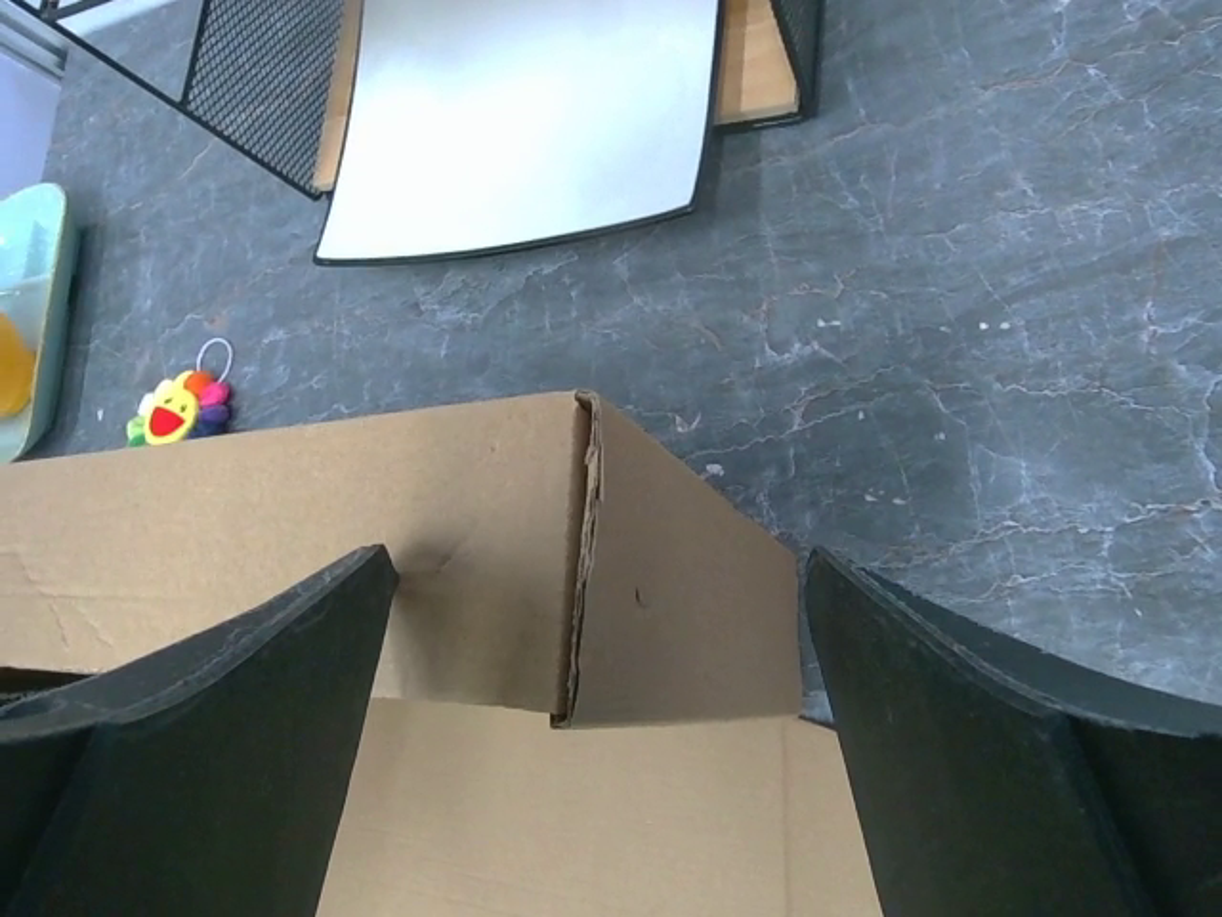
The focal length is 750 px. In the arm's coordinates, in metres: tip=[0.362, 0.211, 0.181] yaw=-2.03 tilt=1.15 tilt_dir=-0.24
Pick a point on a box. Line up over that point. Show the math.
Box: pixel (583, 587)
Where the gripper would land: (597, 564)
Error right in the image ≈ 0.005 m
Error up in the image ≈ -0.005 m
Image right, in the arm's axes = (cos(yaw), sin(yaw)) = (cos(-2.03), sin(-2.03)) = (-0.443, -0.896)
Image up, in the arm's axes = (-sin(yaw), cos(yaw)) = (0.896, -0.443)
Move = error right × image right + error up × image up = 0.005 × (-0.443, -0.896) + (-0.005) × (0.896, -0.443) = (-0.007, -0.002) m
New position = tip + move = (0.362, 0.211) + (-0.007, -0.002) = (0.355, 0.209) m
Distance to move = √((-0.007)² + (-0.002)²) = 0.007 m
Lined up before the move (within 0.02 m)? 0.007 < 0.02, so yes
